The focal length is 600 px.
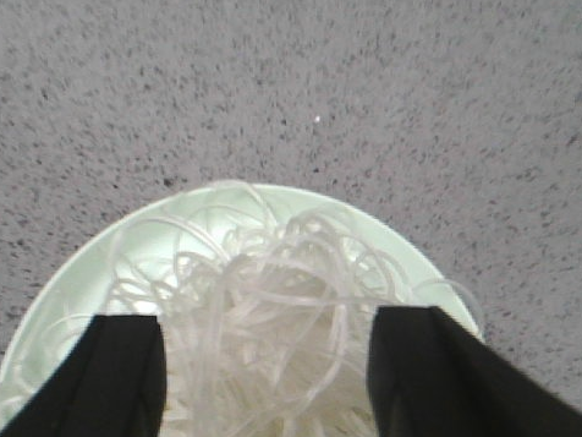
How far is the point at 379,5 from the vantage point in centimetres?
33.6

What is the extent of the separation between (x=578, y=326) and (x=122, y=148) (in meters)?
0.215

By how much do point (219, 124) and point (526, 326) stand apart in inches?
6.45

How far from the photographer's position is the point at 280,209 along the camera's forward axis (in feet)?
0.840

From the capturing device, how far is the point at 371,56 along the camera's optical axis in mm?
319

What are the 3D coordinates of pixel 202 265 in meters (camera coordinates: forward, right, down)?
(0.249, -0.037, 0.019)

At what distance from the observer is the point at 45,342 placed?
0.225 metres

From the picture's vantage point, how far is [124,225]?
0.244m

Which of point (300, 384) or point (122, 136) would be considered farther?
point (122, 136)

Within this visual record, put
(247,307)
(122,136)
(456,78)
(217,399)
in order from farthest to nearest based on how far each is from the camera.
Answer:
(456,78) → (122,136) → (247,307) → (217,399)

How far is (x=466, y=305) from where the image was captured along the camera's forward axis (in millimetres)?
261

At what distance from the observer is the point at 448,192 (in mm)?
285

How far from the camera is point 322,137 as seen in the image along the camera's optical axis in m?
0.294

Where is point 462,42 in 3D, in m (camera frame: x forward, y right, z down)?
(0.328, 0.092, -0.095)

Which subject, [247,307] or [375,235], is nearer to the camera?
[247,307]

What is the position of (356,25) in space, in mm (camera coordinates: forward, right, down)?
(328, 36, -106)

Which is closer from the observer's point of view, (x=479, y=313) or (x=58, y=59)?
(x=479, y=313)

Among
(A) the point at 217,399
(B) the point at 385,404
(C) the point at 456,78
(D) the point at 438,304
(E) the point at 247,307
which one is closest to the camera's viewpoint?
(B) the point at 385,404

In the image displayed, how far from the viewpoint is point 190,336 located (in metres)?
0.201

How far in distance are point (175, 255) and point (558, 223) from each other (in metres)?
0.172

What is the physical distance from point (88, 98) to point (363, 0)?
161 millimetres

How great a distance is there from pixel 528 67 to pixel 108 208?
0.744 ft

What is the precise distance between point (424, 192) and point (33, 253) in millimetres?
178
